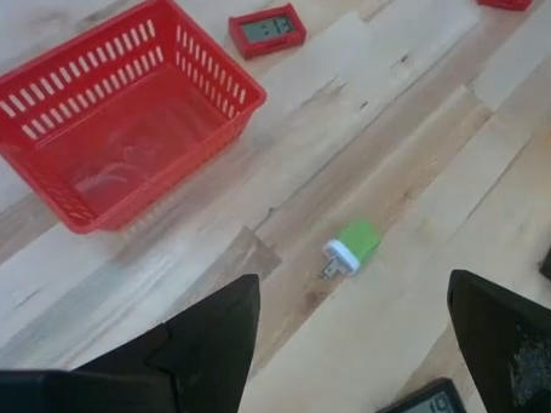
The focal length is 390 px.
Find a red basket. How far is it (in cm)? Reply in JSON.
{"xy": [107, 119], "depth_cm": 30.4}
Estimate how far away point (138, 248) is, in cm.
28.5
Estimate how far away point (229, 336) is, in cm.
7.9
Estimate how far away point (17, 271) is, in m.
0.263
